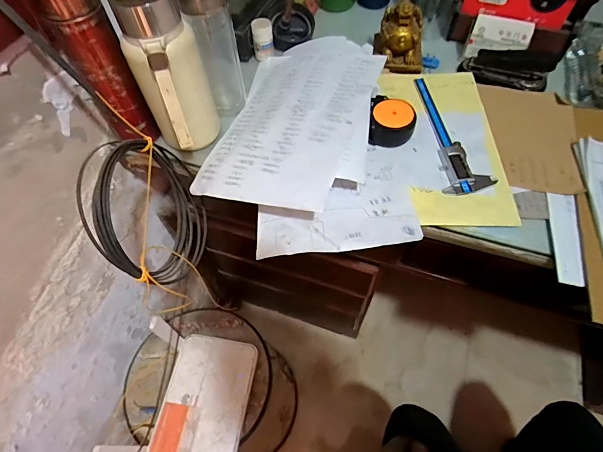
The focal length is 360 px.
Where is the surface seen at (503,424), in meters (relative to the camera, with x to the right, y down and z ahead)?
(0.571, 0.562, 1.021)

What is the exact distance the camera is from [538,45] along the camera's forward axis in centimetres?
55.5

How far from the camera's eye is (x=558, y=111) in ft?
1.763

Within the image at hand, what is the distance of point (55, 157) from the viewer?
0.489 m

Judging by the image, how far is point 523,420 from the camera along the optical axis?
1.006m

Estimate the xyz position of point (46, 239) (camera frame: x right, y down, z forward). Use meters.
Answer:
(-0.358, 0.019, 0.508)

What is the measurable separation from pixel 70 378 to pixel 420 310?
0.989 metres

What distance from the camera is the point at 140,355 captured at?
28.45 inches

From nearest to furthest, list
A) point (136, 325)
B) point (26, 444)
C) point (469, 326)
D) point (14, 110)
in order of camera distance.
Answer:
point (14, 110)
point (26, 444)
point (136, 325)
point (469, 326)

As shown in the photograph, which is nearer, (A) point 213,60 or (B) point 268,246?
(B) point 268,246

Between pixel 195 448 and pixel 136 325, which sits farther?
pixel 136 325

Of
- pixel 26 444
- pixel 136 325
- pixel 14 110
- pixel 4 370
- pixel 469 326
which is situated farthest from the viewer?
pixel 469 326

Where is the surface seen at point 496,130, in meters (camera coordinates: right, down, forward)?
(0.314, -0.154, 0.581)

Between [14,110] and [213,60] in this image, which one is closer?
[14,110]

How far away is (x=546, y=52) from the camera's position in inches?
21.94

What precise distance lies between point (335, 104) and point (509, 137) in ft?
0.943

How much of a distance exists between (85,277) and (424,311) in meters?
0.992

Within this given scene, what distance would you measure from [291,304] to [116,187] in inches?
26.90

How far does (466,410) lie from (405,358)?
0.215 m

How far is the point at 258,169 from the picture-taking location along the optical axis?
47.0cm

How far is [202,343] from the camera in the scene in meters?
0.698

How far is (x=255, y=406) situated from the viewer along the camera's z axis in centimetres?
67.8

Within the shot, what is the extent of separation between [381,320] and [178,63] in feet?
3.185
